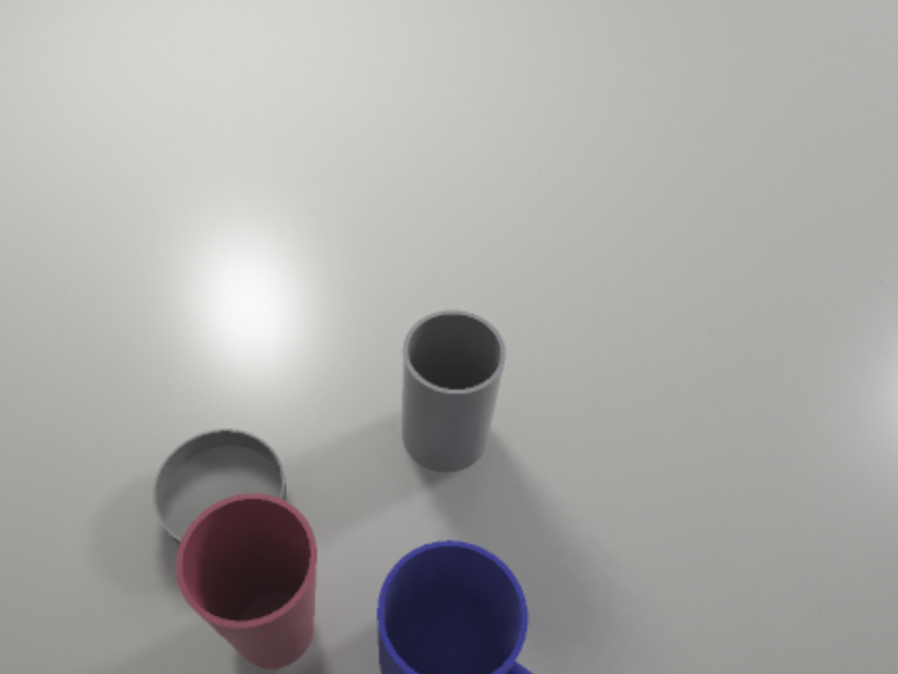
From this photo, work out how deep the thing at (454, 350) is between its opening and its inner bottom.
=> 9.4 centimetres
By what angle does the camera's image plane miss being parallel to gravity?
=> 53°
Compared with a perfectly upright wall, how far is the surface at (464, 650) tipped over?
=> 90°
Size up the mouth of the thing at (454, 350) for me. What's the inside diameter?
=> 5.4 centimetres
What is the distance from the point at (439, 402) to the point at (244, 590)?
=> 15.5 centimetres
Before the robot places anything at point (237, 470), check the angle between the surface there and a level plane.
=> 0°
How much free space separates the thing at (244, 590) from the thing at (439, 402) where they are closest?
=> 10.6 centimetres
